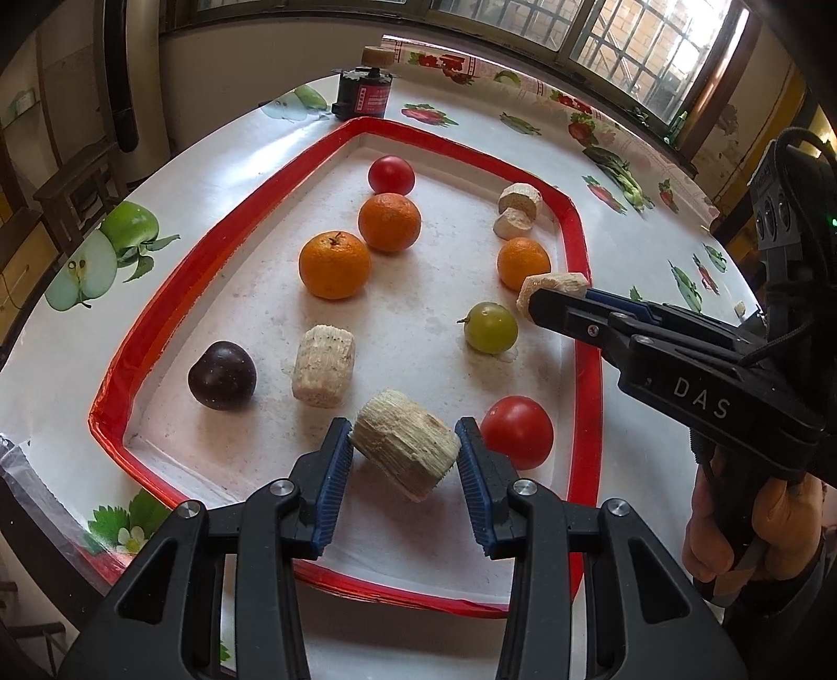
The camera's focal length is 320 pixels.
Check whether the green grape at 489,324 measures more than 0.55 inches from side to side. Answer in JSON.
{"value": true}
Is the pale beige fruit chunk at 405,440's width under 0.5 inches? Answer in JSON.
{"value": false}
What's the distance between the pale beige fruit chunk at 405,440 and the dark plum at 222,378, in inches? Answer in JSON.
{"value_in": 2.8}
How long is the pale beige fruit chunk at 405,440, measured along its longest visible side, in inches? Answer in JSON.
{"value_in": 1.4}
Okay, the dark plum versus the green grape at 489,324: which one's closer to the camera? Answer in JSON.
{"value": "dark plum"}
